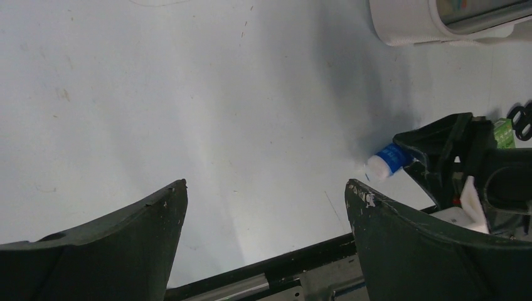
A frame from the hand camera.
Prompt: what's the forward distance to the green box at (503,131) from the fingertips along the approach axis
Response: Along where the gripper points, the separation between its tips and the green box at (503,131) is 18.0 cm.

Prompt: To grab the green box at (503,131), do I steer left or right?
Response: To bring the tool in line with the green box at (503,131), nudge it right.

